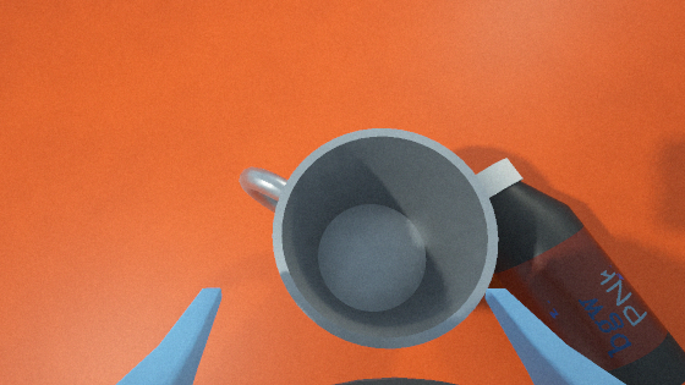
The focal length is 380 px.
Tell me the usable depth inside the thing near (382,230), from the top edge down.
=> About 8.0 centimetres.
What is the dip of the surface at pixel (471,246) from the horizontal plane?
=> About 88 deg.
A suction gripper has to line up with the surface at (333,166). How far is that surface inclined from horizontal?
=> About 88 deg.
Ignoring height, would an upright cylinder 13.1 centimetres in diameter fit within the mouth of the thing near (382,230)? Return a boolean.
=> False
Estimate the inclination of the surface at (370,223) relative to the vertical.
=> About 90 deg.
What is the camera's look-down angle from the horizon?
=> About 74 deg.
